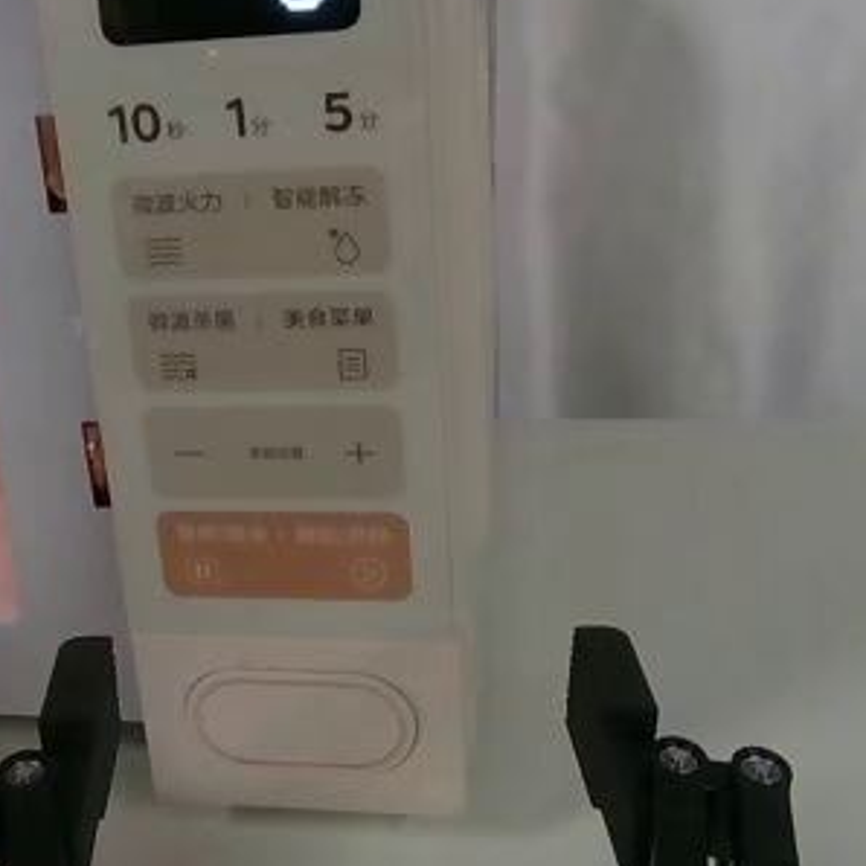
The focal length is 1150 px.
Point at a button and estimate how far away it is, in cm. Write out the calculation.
Location: (254, 716)
Edges: (189, 715), (416, 722)
Size in pixels = √((416 - 189)² + (722 - 715)²) = 227 px
Real size ≈ 5.6 cm
Depth = focal length · real size / size in pixels = 1150 · 5.6 / 227 = 28.4 cm
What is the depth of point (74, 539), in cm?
27.0
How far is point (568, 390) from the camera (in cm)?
60.2
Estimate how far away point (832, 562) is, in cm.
39.6
